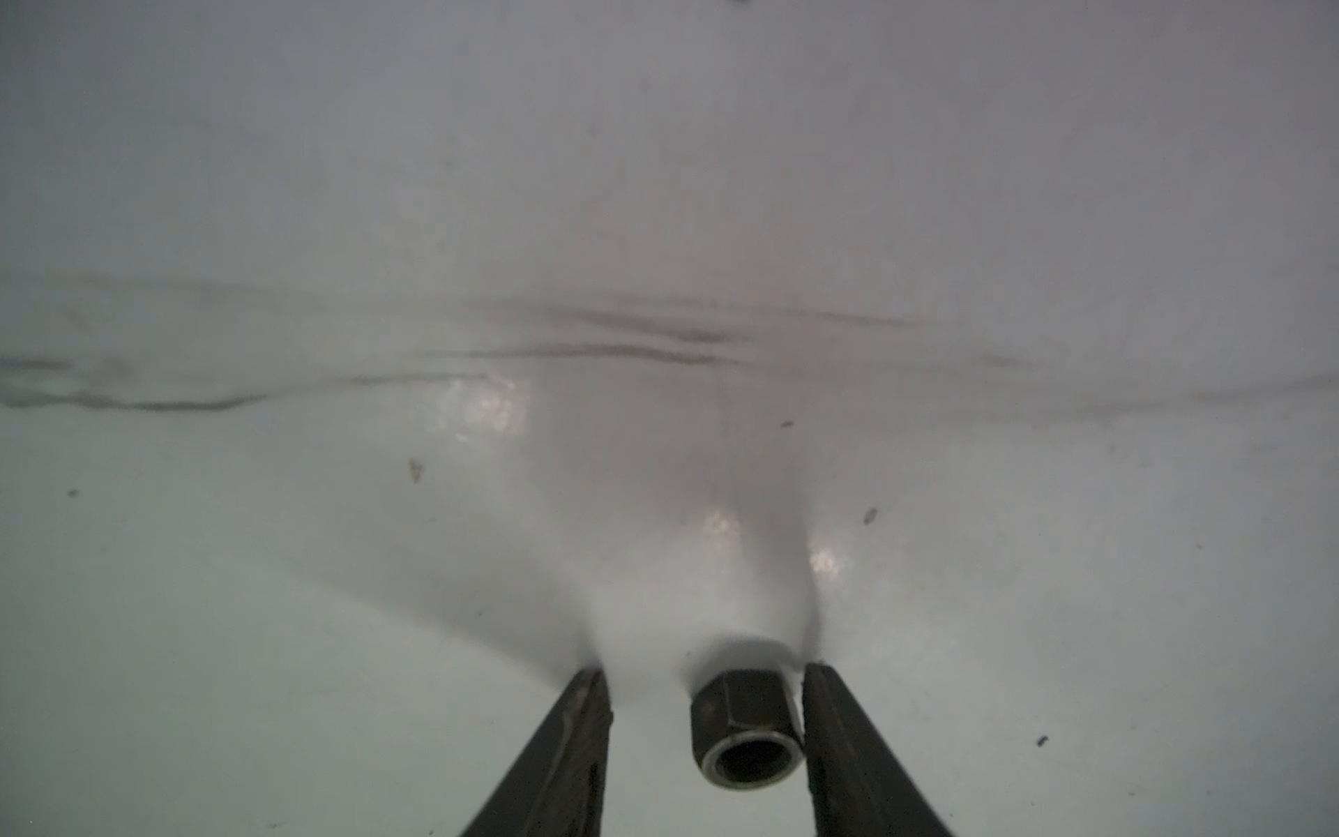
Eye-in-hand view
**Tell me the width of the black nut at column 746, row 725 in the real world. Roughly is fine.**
about 20 millimetres

